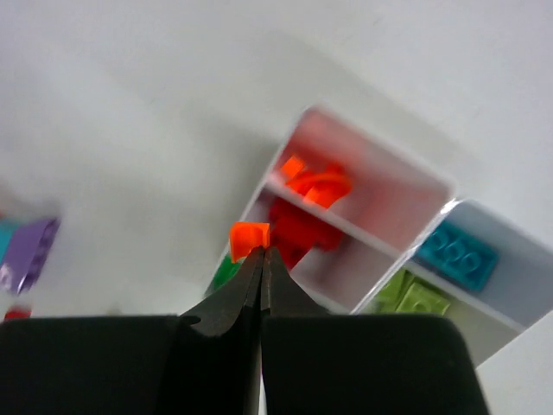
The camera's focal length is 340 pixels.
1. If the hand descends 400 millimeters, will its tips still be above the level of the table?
Nope.
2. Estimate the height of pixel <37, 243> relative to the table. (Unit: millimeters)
It's 30 millimeters up.
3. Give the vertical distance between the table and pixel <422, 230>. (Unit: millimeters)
It's 122 millimeters up.
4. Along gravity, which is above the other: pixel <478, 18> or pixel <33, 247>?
Pixel <33, 247> is higher.
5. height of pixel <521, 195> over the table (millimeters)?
Its height is 0 millimeters.
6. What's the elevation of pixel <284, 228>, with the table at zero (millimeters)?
Its height is 55 millimeters.
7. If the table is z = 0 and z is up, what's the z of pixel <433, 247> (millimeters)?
Its height is 64 millimeters.
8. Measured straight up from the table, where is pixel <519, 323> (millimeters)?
Its height is 109 millimeters.
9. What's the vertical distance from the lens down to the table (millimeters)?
It's 310 millimeters up.
